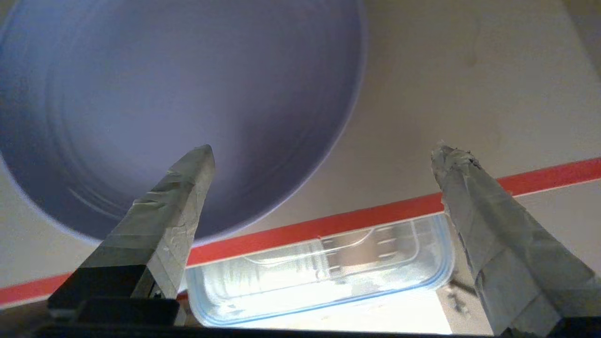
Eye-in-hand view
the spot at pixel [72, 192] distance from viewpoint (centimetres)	16.2
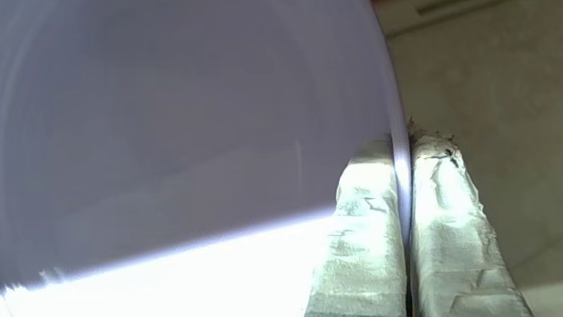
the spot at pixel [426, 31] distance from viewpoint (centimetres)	65.7
